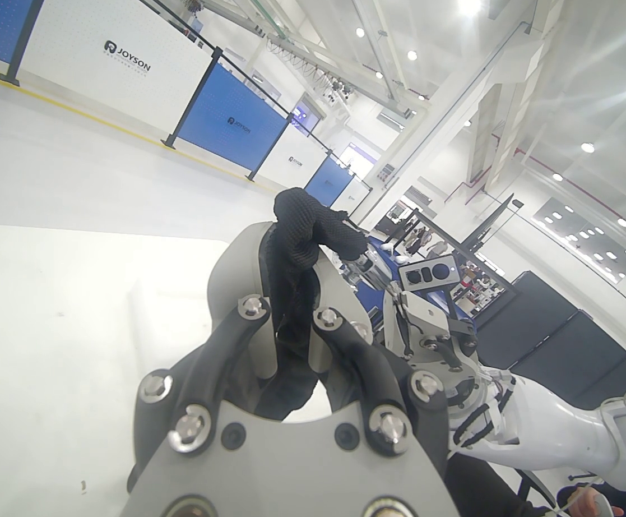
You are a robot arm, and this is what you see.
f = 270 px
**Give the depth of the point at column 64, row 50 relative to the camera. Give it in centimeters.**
Its depth is about 195.1 cm.

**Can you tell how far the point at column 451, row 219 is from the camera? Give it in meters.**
The point at column 451, row 219 sits about 6.378 m away.

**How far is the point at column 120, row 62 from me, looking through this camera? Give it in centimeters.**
Around 228.3 cm.

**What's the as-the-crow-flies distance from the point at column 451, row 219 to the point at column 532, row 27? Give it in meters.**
They're about 4.120 m apart.

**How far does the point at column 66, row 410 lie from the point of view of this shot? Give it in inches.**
It's roughly 10.1 in from the lens.

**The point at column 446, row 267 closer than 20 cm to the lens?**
No

